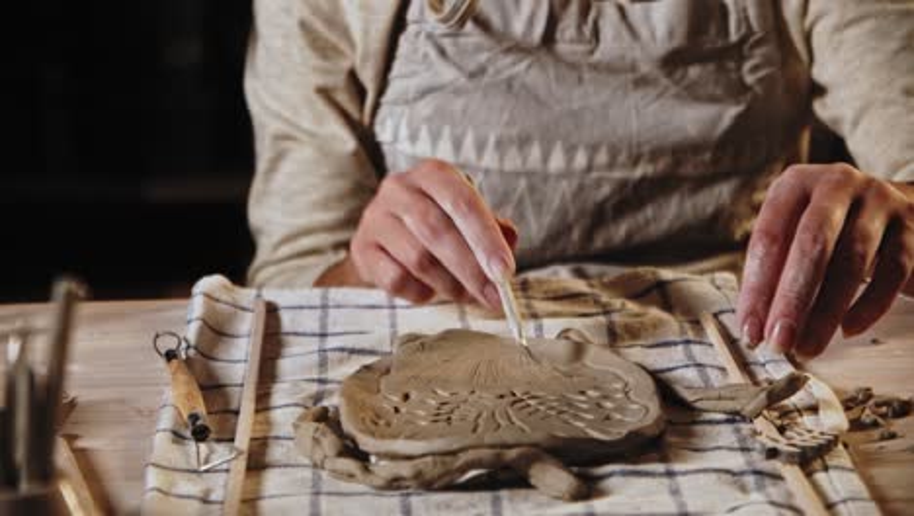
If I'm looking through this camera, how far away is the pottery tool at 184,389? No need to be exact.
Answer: ~1.3 m
